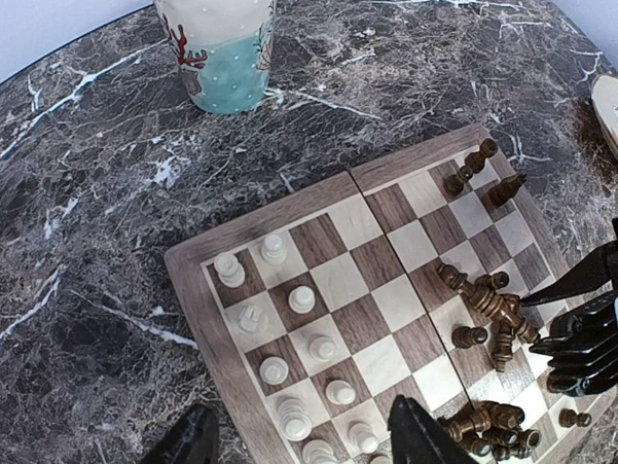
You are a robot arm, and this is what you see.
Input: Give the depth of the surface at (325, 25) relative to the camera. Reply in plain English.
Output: From the viewpoint of this photo, the surface at (325, 25) is 0.342 m away.
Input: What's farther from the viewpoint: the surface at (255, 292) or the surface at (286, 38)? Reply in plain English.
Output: Between the surface at (286, 38) and the surface at (255, 292), the one that lies farther from the camera is the surface at (286, 38).
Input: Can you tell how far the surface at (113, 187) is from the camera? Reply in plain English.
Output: The surface at (113, 187) has a depth from the camera of 0.261 m.
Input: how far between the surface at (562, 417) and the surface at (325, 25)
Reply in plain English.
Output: The surface at (562, 417) and the surface at (325, 25) are 0.436 m apart.
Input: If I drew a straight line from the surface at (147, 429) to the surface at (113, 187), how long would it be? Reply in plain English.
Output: The direct distance between the surface at (147, 429) and the surface at (113, 187) works out to 0.192 m.
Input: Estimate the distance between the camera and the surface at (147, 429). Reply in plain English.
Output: The camera is separated from the surface at (147, 429) by 0.205 m.
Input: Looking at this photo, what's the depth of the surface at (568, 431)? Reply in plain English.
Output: Seen from the camera, the surface at (568, 431) lies at a depth of 0.200 m.
